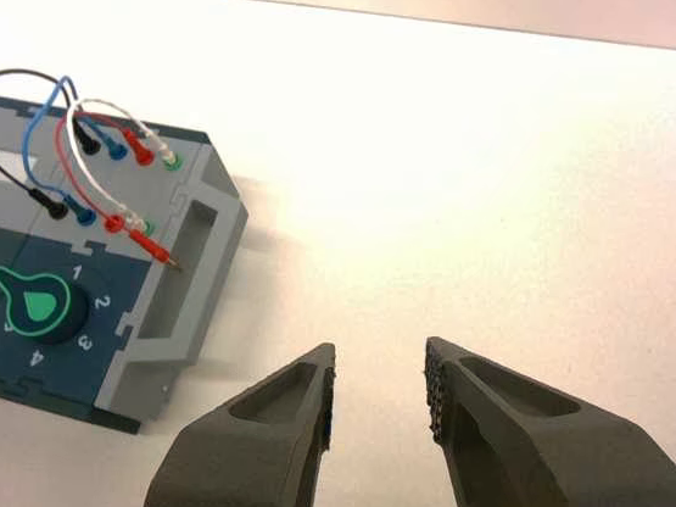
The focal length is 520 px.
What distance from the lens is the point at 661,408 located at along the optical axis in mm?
370

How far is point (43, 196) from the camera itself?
0.36 m

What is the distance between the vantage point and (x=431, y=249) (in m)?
0.44

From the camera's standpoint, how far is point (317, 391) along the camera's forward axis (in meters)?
0.10

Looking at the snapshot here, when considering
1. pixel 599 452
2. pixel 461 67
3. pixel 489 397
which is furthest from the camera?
pixel 461 67

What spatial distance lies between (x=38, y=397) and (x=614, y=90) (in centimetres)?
53.7

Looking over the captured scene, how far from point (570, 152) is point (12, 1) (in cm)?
62.8

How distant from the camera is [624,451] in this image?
0.245 ft

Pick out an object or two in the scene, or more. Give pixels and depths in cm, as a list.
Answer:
- empty red socket (116, 223): 36.7 cm
- green knob (39, 302): 33.0 cm
- grey handle (179, 282): 37.0 cm

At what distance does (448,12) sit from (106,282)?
16.38 inches

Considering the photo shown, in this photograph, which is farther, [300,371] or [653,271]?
[653,271]

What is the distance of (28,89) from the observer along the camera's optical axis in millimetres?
546

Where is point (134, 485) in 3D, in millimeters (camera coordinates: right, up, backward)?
(-151, -173, -383)

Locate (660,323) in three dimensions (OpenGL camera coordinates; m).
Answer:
(0.253, -0.055, -0.395)

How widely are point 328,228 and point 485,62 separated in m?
0.23

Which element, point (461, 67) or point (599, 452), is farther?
point (461, 67)

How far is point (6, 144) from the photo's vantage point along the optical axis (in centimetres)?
41.1

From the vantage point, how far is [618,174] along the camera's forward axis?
1.474 feet
